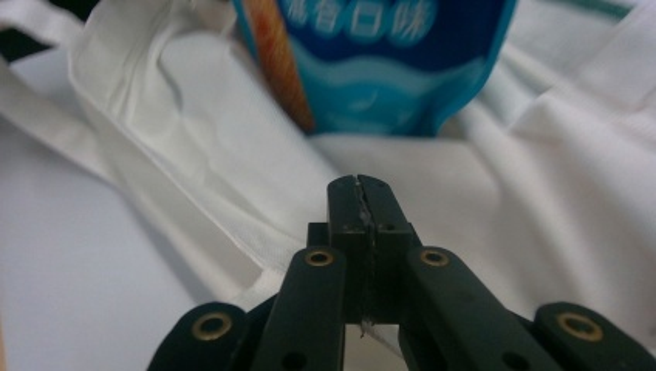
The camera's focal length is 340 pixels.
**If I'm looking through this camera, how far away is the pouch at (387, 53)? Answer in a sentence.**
The depth at the pouch at (387, 53) is 12.3 centimetres.

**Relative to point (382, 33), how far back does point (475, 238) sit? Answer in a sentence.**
Point (475, 238) is farther from the camera than point (382, 33) by 2.6 centimetres.

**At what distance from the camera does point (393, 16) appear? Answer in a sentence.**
The camera sees point (393, 16) at a depth of 11.3 centimetres.

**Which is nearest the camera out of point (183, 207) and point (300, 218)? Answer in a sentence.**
Of point (300, 218) and point (183, 207), the one nearer the lens is point (300, 218).

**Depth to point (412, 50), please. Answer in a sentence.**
Seen from the camera, point (412, 50) lies at a depth of 12.1 centimetres.

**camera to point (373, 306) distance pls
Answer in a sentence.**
The distance between the lens and point (373, 306) is 8.0 centimetres.

